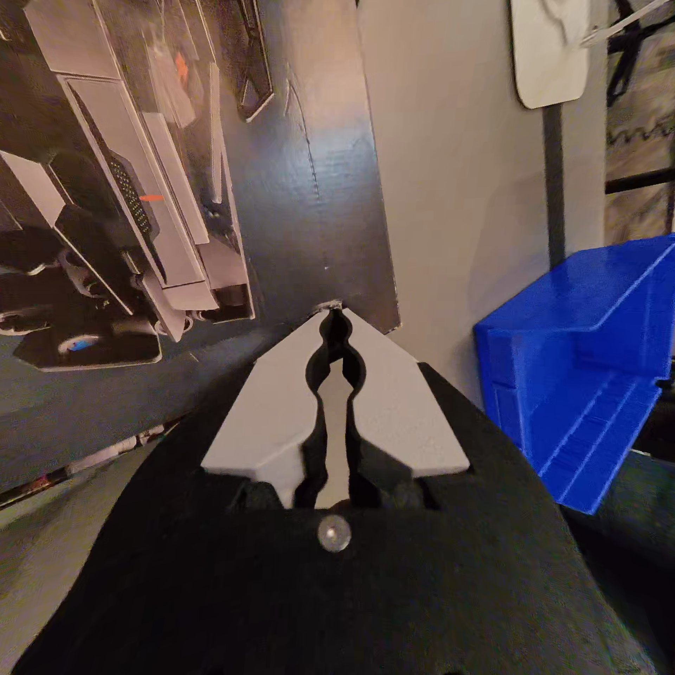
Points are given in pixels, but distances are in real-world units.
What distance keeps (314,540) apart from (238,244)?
0.092m

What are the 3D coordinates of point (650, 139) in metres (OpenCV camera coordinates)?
(2.732, -1.727, 2.468)

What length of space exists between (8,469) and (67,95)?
102 mm

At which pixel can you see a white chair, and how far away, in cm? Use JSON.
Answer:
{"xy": [547, 51], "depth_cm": 29.3}

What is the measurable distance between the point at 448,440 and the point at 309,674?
4.9 centimetres

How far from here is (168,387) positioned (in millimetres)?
97

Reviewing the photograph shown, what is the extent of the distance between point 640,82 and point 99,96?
359.1 centimetres

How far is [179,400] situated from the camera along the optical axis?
9.9 centimetres

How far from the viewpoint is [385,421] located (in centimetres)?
7.5

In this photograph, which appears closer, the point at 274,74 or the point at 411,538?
the point at 411,538

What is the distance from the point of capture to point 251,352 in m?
0.110

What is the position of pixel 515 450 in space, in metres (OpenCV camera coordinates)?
(0.043, 0.027, 0.068)

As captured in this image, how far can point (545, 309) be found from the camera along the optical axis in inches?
10.65

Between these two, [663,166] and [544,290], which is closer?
[544,290]

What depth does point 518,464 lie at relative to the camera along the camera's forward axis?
6.5 centimetres

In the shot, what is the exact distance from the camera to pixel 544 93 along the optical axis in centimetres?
30.2

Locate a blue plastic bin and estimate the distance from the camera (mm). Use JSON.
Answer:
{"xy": [570, 365], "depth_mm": 463}

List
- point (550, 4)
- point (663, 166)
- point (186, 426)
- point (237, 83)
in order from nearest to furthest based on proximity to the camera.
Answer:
point (186, 426) → point (237, 83) → point (550, 4) → point (663, 166)

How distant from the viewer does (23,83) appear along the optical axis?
7.0 cm

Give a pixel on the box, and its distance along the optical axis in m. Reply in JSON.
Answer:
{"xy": [299, 204], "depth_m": 0.111}
